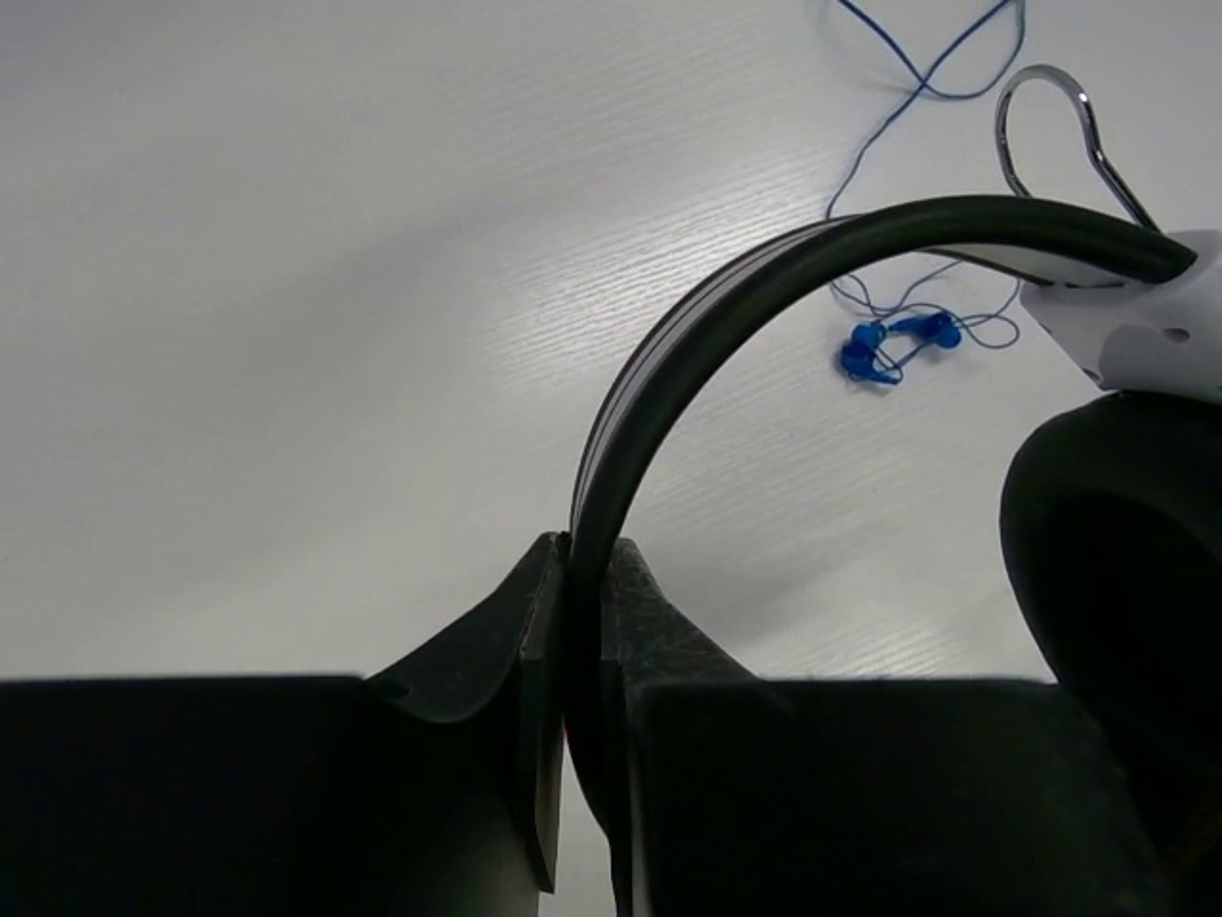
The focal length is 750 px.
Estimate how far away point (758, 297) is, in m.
0.112
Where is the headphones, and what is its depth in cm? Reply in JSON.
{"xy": [863, 362], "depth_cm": 34.9}
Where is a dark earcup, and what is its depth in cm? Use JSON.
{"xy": [1114, 488], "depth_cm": 14.7}
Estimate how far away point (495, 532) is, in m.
0.332
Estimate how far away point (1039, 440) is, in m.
0.168
